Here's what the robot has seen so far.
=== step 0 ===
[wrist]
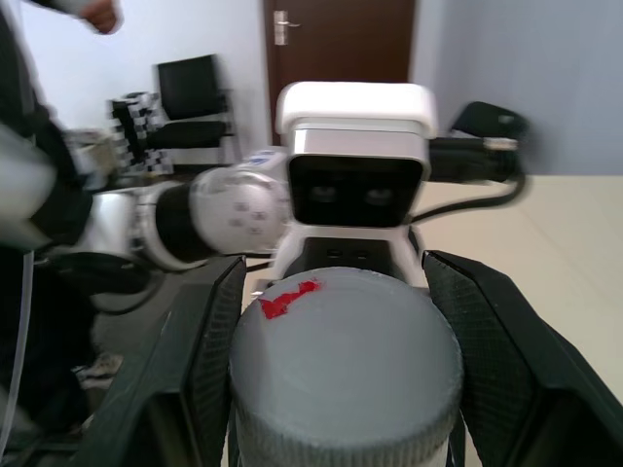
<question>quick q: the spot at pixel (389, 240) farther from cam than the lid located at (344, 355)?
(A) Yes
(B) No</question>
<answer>(A) Yes</answer>
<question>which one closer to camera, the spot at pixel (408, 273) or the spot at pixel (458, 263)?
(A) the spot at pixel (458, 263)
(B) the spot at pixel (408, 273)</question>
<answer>(A) the spot at pixel (458, 263)</answer>
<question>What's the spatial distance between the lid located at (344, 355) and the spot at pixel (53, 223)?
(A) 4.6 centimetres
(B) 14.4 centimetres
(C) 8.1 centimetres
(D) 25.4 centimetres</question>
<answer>(D) 25.4 centimetres</answer>
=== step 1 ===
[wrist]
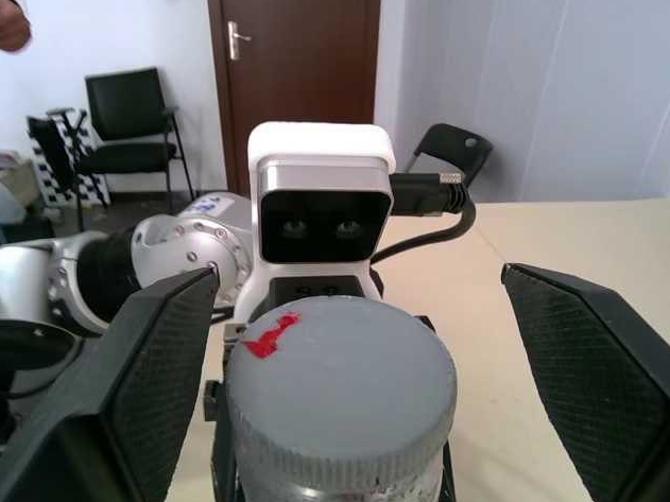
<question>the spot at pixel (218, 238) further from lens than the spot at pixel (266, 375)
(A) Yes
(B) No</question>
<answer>(A) Yes</answer>
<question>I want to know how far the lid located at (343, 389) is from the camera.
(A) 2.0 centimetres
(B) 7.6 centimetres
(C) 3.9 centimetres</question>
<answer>(B) 7.6 centimetres</answer>
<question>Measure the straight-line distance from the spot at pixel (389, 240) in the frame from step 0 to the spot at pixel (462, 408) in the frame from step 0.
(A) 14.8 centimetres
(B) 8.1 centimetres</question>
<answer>(B) 8.1 centimetres</answer>
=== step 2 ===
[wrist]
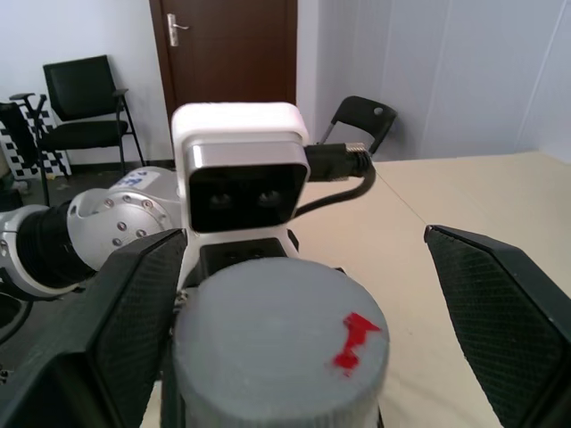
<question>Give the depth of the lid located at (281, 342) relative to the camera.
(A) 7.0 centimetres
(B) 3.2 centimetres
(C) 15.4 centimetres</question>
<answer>(A) 7.0 centimetres</answer>
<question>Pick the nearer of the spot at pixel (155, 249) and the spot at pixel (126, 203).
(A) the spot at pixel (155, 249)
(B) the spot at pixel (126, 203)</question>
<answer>(A) the spot at pixel (155, 249)</answer>
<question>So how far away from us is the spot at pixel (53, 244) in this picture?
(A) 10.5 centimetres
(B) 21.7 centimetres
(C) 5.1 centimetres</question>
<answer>(B) 21.7 centimetres</answer>
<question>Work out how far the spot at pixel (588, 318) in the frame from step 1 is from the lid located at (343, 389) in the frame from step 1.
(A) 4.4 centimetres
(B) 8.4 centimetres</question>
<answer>(A) 4.4 centimetres</answer>
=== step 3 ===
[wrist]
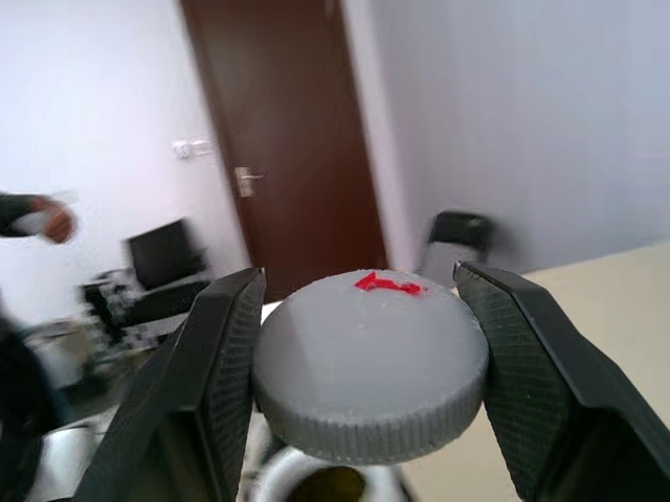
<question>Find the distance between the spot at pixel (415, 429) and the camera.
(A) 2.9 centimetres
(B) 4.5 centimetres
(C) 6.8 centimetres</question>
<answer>(C) 6.8 centimetres</answer>
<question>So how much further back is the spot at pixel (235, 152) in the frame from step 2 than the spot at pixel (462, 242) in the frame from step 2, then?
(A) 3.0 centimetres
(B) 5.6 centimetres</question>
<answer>(A) 3.0 centimetres</answer>
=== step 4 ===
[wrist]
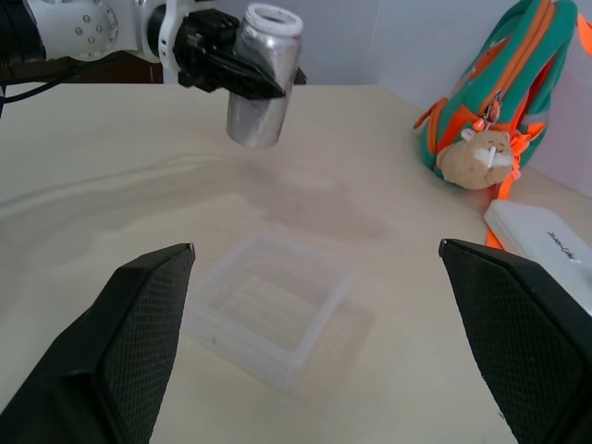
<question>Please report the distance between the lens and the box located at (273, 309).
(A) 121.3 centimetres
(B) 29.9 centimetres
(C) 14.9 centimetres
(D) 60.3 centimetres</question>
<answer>(B) 29.9 centimetres</answer>
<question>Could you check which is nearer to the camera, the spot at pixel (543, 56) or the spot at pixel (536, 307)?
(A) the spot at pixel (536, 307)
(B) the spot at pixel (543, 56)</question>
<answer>(A) the spot at pixel (536, 307)</answer>
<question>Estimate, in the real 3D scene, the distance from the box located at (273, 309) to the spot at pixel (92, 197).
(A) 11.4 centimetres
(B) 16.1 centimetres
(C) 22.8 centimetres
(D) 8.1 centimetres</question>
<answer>(C) 22.8 centimetres</answer>
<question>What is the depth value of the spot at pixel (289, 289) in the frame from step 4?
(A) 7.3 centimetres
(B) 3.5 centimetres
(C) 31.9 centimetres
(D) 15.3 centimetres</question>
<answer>(C) 31.9 centimetres</answer>
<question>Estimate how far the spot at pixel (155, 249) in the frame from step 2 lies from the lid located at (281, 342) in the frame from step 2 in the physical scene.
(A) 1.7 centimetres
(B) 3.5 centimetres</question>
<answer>(B) 3.5 centimetres</answer>
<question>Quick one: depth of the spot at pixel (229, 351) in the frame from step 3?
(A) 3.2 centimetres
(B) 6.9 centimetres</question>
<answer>(B) 6.9 centimetres</answer>
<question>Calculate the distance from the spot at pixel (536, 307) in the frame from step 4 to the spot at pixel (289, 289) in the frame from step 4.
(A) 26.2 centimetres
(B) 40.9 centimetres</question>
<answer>(A) 26.2 centimetres</answer>
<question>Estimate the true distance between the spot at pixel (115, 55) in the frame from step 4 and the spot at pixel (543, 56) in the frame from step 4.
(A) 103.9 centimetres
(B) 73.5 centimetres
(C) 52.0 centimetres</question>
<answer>(C) 52.0 centimetres</answer>
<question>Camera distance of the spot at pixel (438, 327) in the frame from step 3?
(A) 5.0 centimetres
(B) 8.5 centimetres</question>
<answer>(B) 8.5 centimetres</answer>
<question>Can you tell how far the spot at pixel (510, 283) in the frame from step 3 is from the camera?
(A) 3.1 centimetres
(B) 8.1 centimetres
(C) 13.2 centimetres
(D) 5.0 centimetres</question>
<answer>(B) 8.1 centimetres</answer>
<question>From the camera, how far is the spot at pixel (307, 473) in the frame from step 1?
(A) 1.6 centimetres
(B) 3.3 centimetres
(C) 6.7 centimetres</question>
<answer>(C) 6.7 centimetres</answer>
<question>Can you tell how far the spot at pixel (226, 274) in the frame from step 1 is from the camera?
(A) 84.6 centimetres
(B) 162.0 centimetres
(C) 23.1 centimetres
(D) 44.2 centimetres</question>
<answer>(C) 23.1 centimetres</answer>
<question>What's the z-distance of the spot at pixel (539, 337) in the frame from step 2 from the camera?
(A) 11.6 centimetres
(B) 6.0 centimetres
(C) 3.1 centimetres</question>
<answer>(B) 6.0 centimetres</answer>
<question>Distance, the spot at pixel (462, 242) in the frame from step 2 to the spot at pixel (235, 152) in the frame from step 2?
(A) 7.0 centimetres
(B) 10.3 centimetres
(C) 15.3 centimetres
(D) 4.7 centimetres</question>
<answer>(A) 7.0 centimetres</answer>
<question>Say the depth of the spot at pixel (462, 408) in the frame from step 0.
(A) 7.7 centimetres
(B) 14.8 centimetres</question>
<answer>(A) 7.7 centimetres</answer>
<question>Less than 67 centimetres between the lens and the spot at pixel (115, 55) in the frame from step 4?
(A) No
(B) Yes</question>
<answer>(B) Yes</answer>
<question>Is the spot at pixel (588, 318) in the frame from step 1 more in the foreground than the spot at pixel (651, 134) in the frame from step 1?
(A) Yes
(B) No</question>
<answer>(A) Yes</answer>
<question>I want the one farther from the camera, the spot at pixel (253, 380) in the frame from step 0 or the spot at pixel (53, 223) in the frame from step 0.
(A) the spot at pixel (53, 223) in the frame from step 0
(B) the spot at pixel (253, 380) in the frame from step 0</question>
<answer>(A) the spot at pixel (53, 223) in the frame from step 0</answer>
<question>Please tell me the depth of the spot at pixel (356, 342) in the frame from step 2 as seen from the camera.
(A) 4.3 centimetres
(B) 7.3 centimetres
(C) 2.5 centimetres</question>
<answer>(B) 7.3 centimetres</answer>
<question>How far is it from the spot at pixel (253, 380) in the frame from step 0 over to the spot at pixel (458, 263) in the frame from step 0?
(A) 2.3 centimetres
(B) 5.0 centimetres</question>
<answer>(B) 5.0 centimetres</answer>
